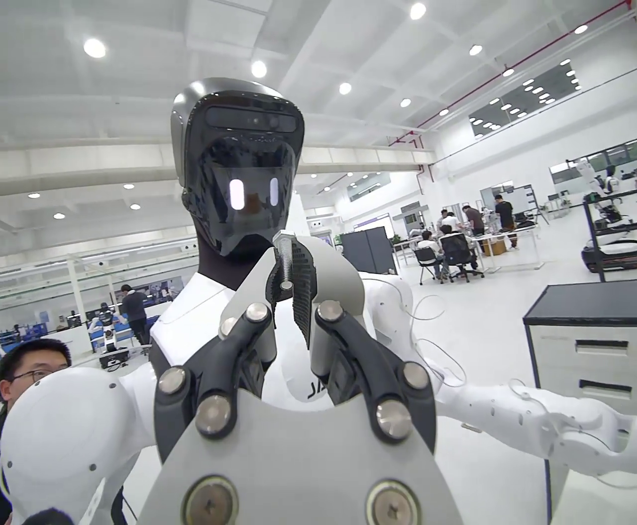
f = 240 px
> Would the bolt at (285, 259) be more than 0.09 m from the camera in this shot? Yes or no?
yes
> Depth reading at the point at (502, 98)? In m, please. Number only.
5.18
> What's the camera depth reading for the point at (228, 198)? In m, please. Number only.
0.29
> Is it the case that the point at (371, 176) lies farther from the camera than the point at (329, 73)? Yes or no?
yes
